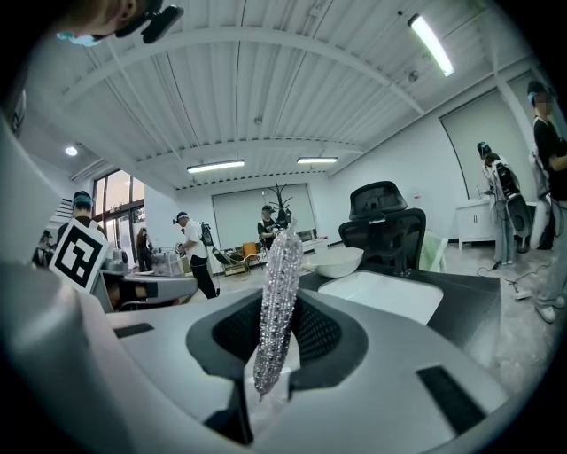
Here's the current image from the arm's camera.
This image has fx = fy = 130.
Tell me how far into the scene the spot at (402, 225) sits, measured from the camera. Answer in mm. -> 577
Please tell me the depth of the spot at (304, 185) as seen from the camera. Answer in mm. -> 4771
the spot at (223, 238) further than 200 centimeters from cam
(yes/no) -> Yes
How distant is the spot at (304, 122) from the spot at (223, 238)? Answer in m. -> 3.788
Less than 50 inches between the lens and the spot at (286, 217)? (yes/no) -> No
